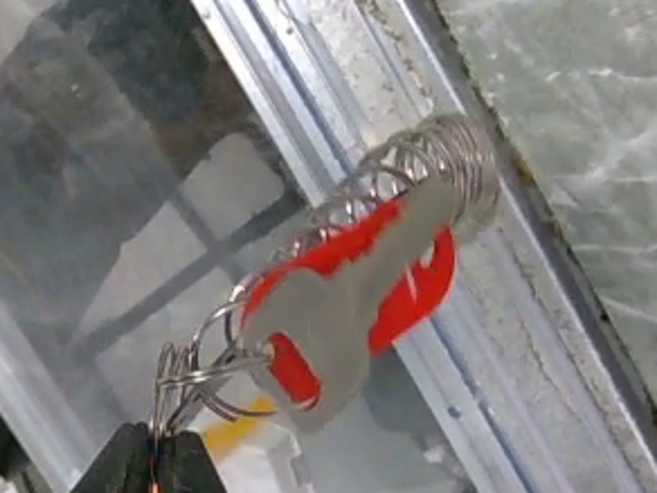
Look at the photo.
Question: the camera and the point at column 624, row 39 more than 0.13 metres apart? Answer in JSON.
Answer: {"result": true}

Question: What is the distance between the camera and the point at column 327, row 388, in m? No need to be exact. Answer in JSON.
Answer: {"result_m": 0.16}

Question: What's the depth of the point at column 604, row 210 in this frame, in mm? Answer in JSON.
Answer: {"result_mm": 310}

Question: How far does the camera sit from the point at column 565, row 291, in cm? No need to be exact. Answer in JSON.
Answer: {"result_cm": 33}

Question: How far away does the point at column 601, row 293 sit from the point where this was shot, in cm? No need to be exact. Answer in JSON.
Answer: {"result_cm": 32}

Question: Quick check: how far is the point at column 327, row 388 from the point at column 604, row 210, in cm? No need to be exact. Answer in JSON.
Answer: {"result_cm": 18}

